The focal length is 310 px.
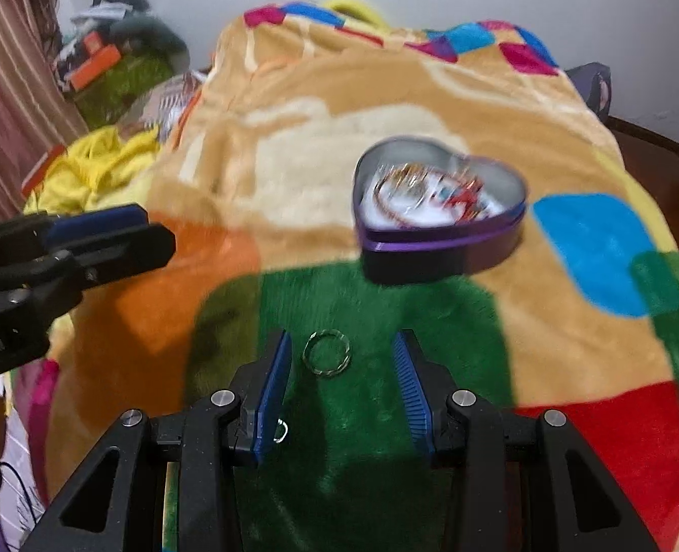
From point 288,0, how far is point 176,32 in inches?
26.84

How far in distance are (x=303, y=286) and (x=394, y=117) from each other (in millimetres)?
174

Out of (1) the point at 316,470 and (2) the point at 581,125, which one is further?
(2) the point at 581,125

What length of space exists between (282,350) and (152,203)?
0.524 feet

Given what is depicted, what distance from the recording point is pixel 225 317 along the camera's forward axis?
15.4 centimetres

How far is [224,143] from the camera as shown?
0.255 meters

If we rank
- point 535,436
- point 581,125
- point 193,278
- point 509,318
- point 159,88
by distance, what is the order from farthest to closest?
point 159,88 → point 581,125 → point 193,278 → point 509,318 → point 535,436

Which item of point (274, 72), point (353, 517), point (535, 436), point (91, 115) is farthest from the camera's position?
point (91, 115)

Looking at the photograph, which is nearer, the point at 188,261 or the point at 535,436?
the point at 535,436

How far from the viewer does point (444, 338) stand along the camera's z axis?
13.1cm

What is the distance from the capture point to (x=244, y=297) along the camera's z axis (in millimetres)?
163

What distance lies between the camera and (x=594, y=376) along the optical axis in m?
0.098

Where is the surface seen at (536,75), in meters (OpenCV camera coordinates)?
(0.379, -0.377, 0.417)

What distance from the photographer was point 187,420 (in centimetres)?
6.7

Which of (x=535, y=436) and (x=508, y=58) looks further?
(x=508, y=58)

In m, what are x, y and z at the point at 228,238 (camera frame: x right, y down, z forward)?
(-0.072, -0.024, 0.195)

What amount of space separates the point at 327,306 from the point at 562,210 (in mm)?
162

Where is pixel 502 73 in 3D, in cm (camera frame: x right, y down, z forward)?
(31.3, -38.2, 44.5)

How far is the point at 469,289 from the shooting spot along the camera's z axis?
13.9 centimetres

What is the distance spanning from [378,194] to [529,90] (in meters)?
0.487

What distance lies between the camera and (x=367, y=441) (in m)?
0.112

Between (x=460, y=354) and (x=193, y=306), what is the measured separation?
5.17 inches

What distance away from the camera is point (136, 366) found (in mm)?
125
